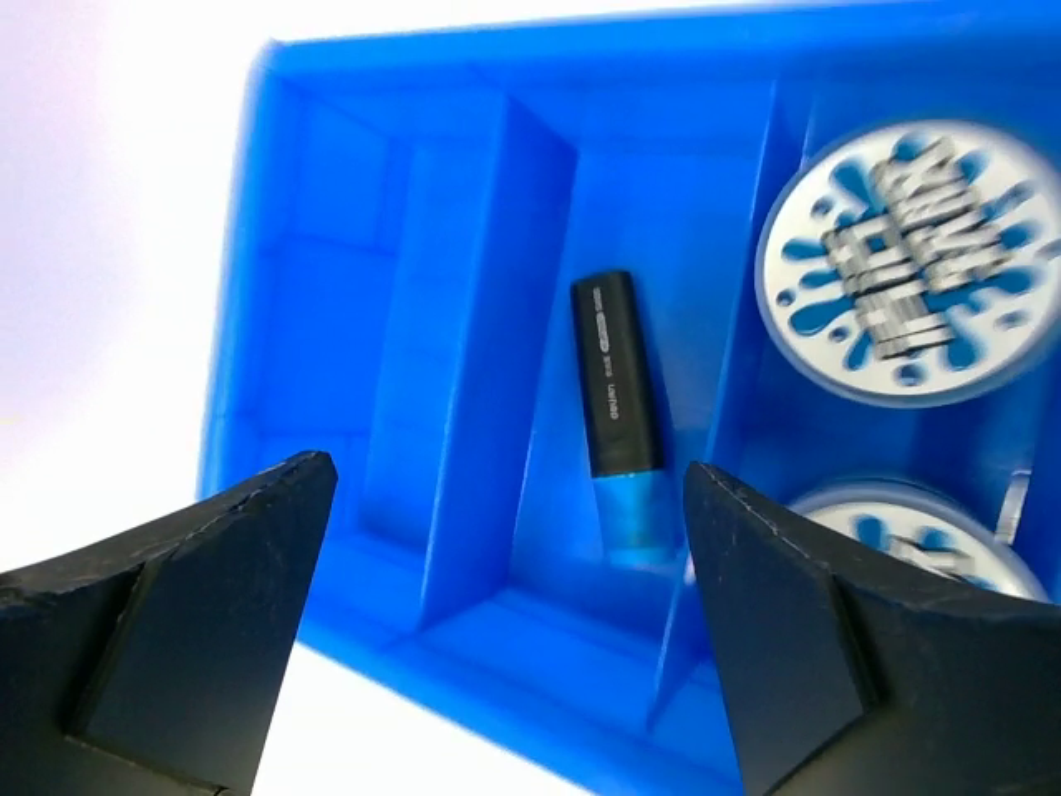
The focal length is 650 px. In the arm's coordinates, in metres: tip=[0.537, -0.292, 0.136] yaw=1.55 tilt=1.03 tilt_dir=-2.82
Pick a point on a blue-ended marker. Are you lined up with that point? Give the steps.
Blue-ended marker: at (632, 485)
Spot straight below the gripper: (638, 465)
Error right in the image ≈ -0.003 m
Error up in the image ≈ -0.007 m
Image right, in the arm's axes = (cos(yaw), sin(yaw)) = (cos(1.55), sin(1.55)) = (0.021, 1.000)
Image up, in the arm's axes = (-sin(yaw), cos(yaw)) = (-1.000, 0.021)
Move = error right × image right + error up × image up = -0.003 × (0.021, 1.000) + (-0.007) × (-1.000, 0.021) = (0.007, -0.003) m
Target = tip + move = (0.537, -0.292) + (0.007, -0.003) = (0.544, -0.295) m
Length of the move = √(0.007² + (-0.003)²) = 0.008 m
Lined up (within 0.02 m)? 0.008 < 0.02, so yes
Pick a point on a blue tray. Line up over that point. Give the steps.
Blue tray: at (433, 183)
Spot straight below the gripper: (638, 465)
Error right in the image ≈ -0.095 m
Error up in the image ≈ 0.121 m
Image right, in the arm's axes = (cos(yaw), sin(yaw)) = (cos(1.55), sin(1.55)) = (0.021, 1.000)
Image up, in the arm's axes = (-sin(yaw), cos(yaw)) = (-1.000, 0.021)
Move = error right × image right + error up × image up = -0.095 × (0.021, 1.000) + 0.121 × (-1.000, 0.021) = (-0.123, -0.092) m
Target = tip + move = (0.537, -0.292) + (-0.123, -0.092) = (0.414, -0.384) m
Length of the move = √((-0.123)² + (-0.092)²) = 0.154 m
Lined up to begin with (within 0.02 m)? 0.154 ≥ 0.02, so no
